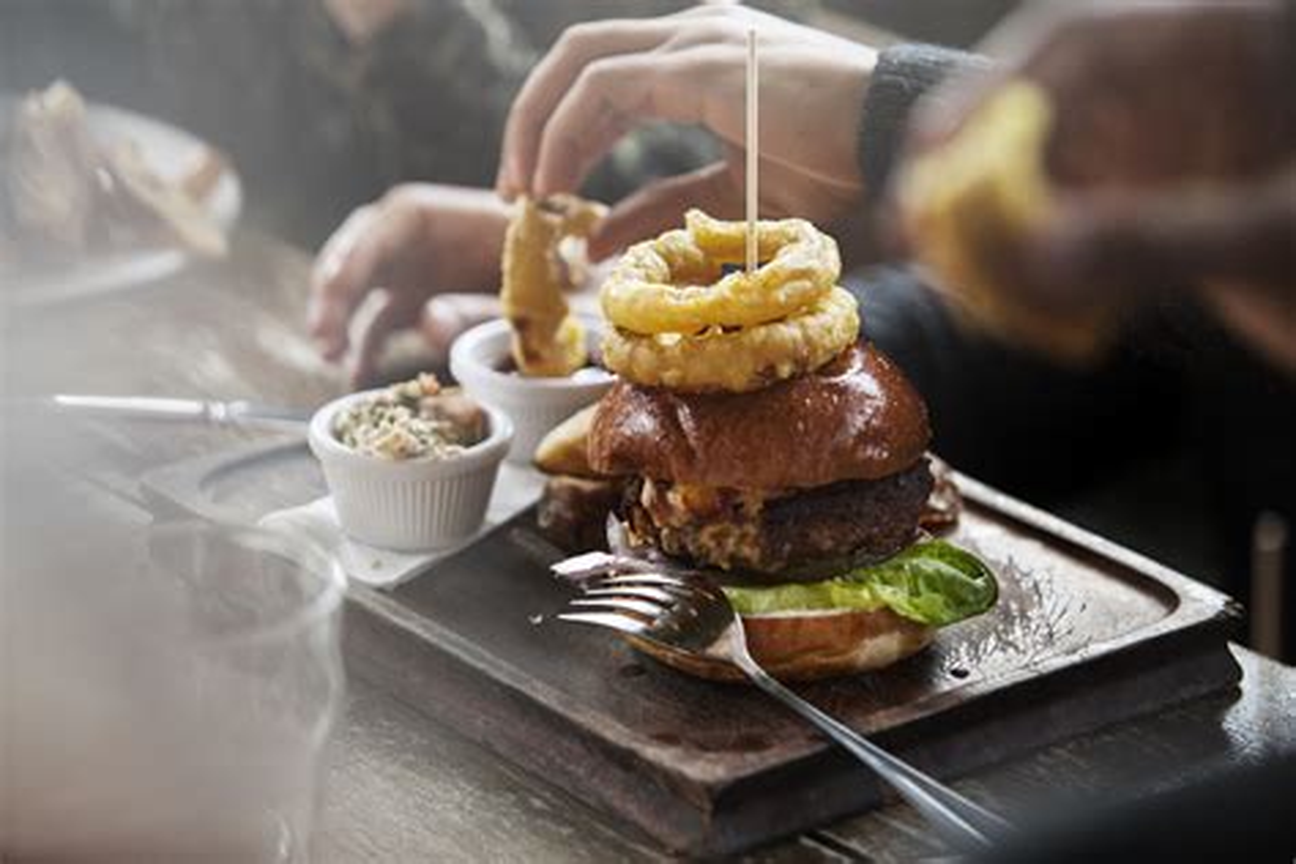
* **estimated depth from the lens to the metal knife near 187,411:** 130.9 centimetres
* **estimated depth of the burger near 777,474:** 99.9 centimetres
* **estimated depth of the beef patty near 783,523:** 101.1 centimetres
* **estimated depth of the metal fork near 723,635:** 99.4 centimetres
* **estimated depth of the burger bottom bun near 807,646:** 100.7 centimetres
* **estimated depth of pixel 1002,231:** 62.9 centimetres
